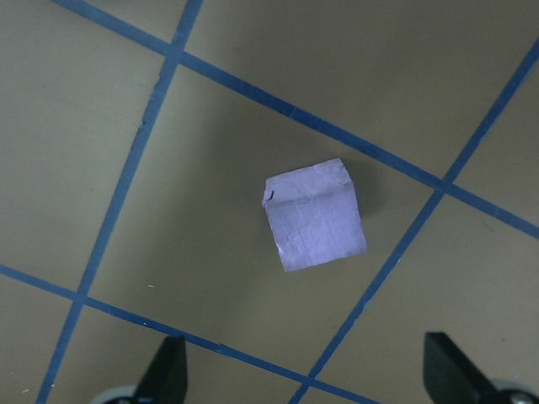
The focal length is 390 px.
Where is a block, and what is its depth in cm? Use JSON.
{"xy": [309, 202], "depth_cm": 26.5}
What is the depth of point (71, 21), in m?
0.28
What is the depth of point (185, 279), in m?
0.35
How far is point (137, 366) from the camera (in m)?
0.39
